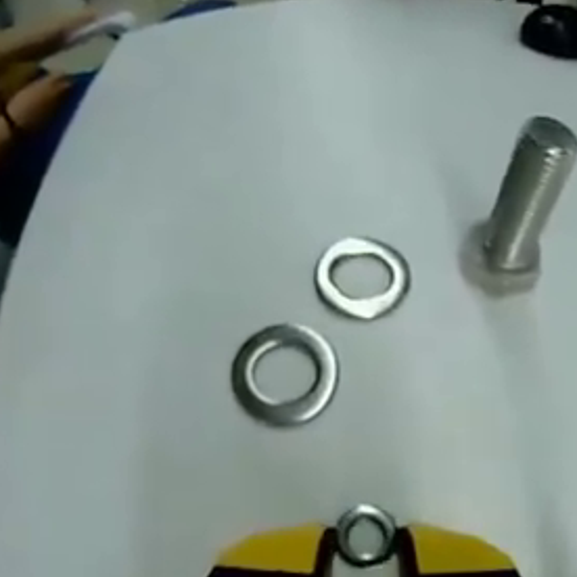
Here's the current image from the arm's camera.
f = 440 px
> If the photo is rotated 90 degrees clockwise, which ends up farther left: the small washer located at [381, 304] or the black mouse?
the small washer
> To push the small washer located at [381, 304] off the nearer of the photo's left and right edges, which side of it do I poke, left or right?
left
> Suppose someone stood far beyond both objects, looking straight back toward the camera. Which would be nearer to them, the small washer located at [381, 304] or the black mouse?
the black mouse
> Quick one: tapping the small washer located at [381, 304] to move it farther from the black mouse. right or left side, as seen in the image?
right
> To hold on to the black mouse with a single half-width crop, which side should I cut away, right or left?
left
